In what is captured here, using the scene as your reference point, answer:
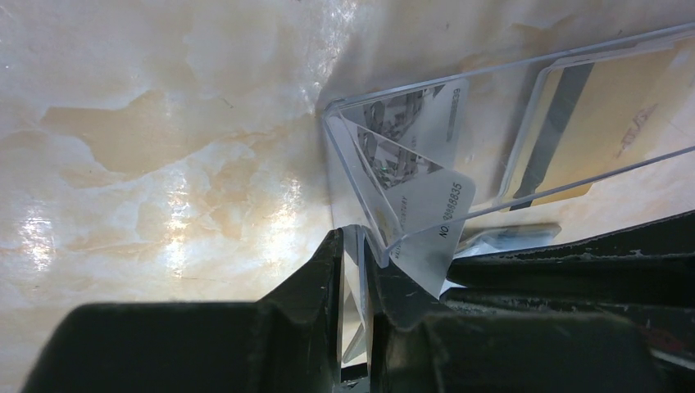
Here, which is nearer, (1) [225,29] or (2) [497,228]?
(1) [225,29]

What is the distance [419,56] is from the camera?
12.3 centimetres

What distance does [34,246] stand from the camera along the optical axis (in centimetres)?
12.5

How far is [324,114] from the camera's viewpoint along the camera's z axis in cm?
12.7

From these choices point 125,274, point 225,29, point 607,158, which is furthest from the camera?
point 607,158

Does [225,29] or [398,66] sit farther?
[398,66]

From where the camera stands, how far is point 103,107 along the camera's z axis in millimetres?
100

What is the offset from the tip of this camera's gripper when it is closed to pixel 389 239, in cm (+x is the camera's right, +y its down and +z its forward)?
(1.2, -0.5, -2.9)

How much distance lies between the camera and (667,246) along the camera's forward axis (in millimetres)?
99

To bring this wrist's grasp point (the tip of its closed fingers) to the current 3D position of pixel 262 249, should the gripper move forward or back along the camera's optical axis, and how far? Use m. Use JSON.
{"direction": "forward", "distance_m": 0.020}

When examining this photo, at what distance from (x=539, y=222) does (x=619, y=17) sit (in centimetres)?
14.4

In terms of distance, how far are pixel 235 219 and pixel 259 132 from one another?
4.5 centimetres

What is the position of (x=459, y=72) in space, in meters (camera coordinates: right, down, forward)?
(0.040, -0.047, 0.134)

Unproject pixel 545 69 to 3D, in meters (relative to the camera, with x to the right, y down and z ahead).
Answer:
(0.081, -0.054, 0.148)

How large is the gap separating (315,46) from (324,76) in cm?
1.1

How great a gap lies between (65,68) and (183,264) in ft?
0.303

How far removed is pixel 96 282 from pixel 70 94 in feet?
0.288

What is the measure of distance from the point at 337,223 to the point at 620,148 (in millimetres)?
182

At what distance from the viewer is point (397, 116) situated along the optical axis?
136 millimetres

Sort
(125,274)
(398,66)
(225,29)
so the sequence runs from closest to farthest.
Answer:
1. (225,29)
2. (398,66)
3. (125,274)

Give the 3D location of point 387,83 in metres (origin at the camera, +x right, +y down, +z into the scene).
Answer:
(0.012, -0.040, 0.127)

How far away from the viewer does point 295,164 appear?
0.139m

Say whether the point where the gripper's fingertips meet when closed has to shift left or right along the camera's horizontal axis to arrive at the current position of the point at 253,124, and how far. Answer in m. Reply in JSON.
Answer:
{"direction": "left", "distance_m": 0.034}

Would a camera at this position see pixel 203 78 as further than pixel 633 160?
No

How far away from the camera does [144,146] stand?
0.370ft

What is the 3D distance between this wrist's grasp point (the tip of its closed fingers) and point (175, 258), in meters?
0.078

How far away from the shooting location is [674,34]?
0.159 m
